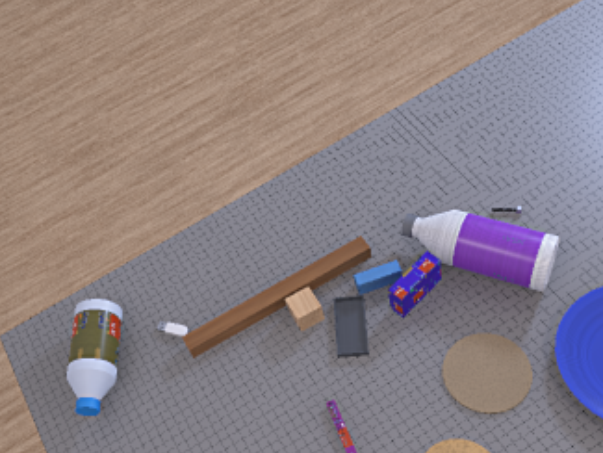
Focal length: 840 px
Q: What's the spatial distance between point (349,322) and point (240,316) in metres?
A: 0.14
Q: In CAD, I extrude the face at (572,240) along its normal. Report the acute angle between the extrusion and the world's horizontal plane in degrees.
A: 90
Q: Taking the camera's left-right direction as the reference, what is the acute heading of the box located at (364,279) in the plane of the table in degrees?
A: 18
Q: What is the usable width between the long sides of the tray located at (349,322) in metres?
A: 0.04
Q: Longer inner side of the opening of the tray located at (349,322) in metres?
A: 0.08
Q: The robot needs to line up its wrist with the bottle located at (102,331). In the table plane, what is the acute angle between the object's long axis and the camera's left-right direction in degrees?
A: 88
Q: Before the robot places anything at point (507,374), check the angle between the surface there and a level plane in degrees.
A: 0
